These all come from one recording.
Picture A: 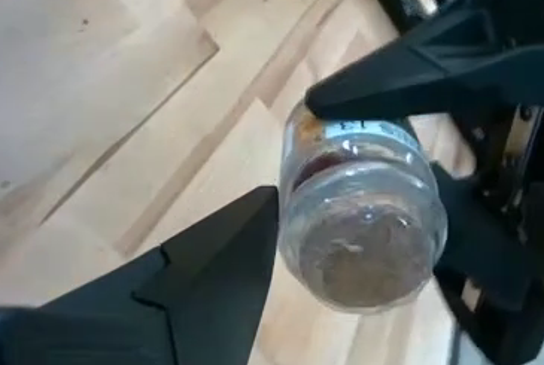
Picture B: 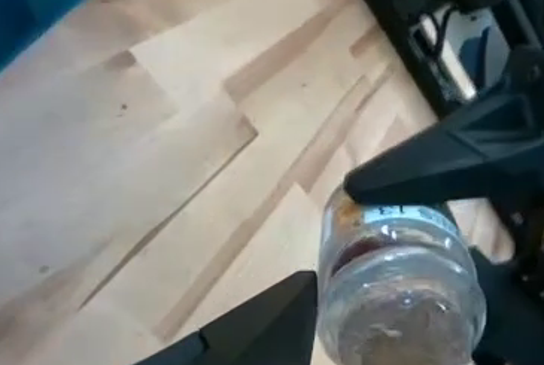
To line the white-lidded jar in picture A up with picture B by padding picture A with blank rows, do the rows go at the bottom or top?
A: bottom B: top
B: top

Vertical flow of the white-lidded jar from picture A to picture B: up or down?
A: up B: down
B: down

